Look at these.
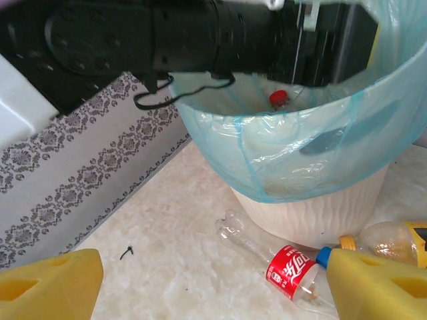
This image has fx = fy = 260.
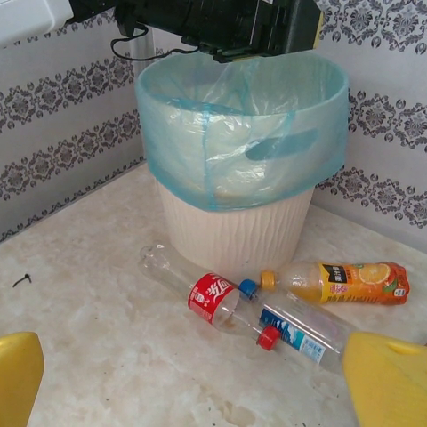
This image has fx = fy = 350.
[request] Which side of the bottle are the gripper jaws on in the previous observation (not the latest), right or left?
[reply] Left
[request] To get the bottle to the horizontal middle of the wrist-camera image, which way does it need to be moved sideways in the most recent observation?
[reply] Left
